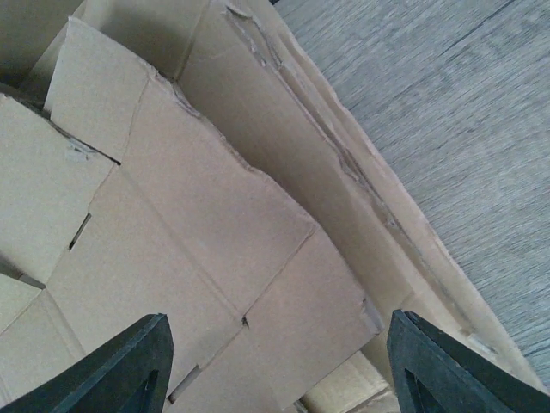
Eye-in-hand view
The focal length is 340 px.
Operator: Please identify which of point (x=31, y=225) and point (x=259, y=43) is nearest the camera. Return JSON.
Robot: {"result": "point (x=259, y=43)"}
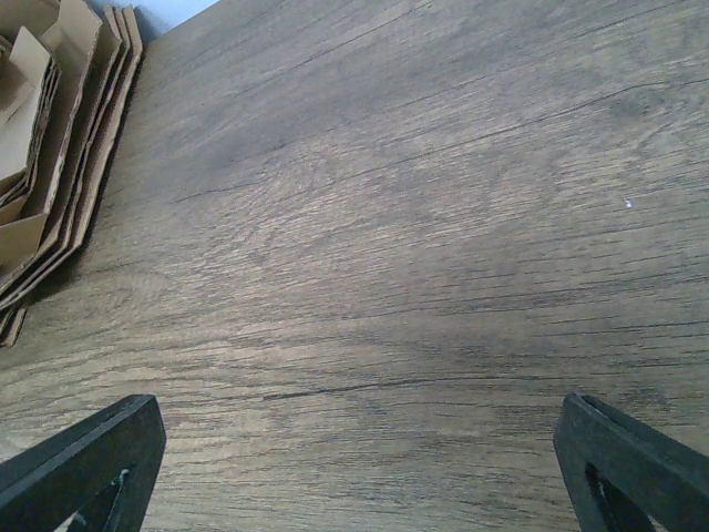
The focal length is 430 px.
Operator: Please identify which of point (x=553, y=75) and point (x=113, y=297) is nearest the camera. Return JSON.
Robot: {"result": "point (x=553, y=75)"}
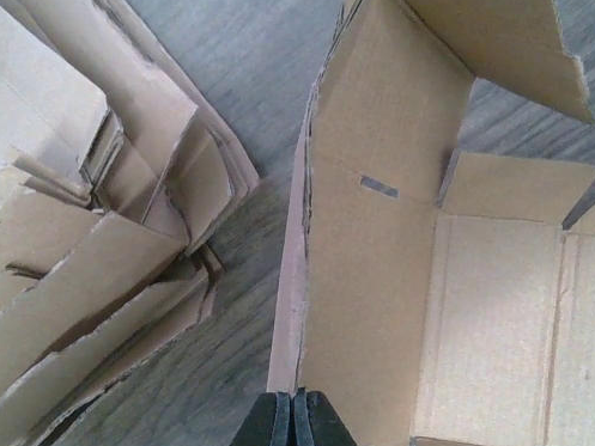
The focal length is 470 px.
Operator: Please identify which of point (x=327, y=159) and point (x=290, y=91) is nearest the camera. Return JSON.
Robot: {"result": "point (x=327, y=159)"}
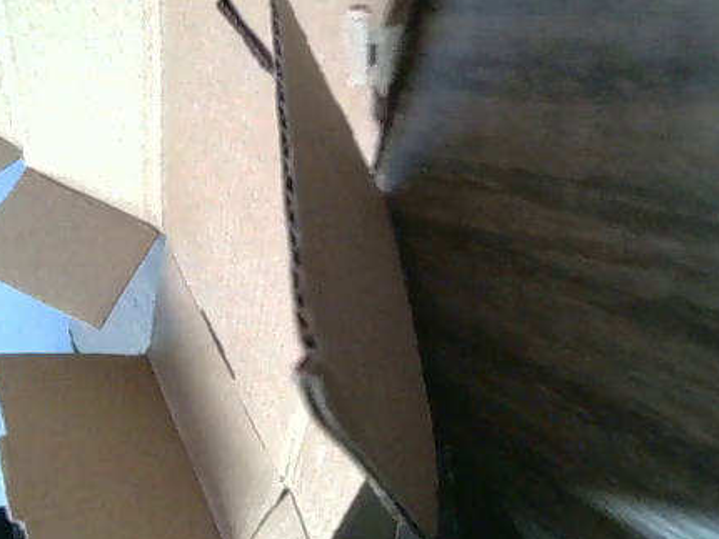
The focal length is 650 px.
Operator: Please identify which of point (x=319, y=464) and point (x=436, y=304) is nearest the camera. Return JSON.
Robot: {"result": "point (x=436, y=304)"}
